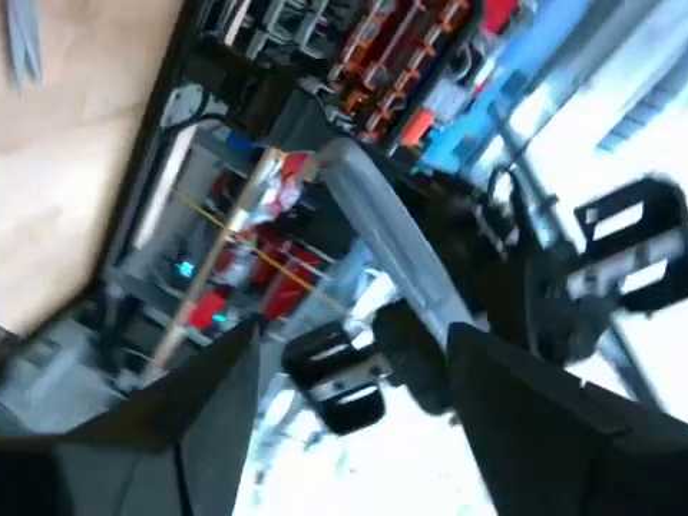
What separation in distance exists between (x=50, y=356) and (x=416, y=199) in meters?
1.462

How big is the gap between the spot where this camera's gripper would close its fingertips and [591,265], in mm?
142

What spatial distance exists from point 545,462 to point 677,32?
4.661m

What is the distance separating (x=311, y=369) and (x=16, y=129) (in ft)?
0.931

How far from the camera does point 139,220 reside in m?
0.631

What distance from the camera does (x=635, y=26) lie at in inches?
160.56

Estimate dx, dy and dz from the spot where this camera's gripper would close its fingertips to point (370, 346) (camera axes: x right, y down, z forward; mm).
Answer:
(11, 26, 127)

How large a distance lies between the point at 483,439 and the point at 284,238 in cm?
519.2

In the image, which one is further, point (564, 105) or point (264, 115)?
point (564, 105)

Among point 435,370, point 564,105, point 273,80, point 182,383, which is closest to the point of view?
point 182,383

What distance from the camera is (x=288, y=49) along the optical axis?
1966mm

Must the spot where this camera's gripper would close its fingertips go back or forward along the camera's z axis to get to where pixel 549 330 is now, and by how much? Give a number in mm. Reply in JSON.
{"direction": "forward", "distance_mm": 88}

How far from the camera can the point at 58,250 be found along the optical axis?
19.43 inches

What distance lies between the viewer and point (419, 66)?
1964mm

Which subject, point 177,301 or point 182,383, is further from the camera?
point 177,301

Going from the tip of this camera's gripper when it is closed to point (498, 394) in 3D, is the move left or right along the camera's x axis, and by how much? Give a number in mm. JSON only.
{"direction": "right", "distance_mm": 26}

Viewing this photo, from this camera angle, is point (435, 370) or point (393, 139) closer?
point (435, 370)

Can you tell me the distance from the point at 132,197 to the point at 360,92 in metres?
1.637

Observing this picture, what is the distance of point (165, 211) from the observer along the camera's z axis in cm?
373.1

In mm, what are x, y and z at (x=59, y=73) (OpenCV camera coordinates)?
(-214, -139, 330)

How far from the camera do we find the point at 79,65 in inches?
13.70

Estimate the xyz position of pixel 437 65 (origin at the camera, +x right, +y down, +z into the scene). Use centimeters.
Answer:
(38.6, -80.2, 195.9)

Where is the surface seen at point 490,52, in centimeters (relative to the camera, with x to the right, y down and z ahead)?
(60.9, -86.0, 198.5)

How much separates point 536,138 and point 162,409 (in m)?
4.774

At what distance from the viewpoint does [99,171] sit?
479mm

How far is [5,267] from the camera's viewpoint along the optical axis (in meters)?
0.411

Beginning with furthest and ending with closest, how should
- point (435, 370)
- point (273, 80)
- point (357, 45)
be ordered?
point (357, 45), point (273, 80), point (435, 370)
